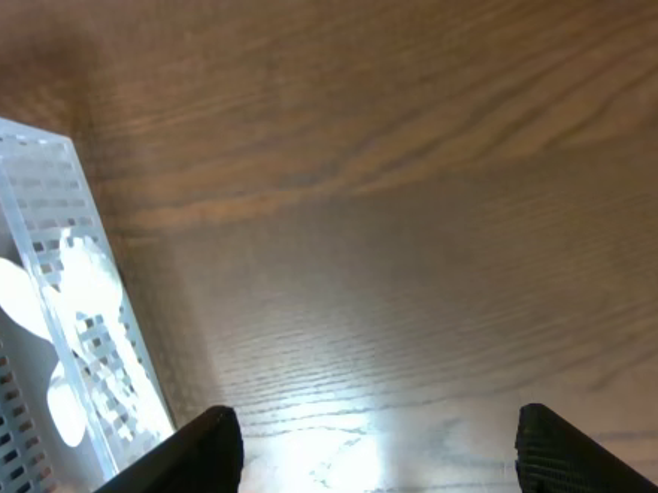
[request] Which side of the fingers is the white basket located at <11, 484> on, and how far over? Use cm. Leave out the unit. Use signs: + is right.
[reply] -26.4
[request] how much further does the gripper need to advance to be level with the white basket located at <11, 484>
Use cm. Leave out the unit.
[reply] 17.9
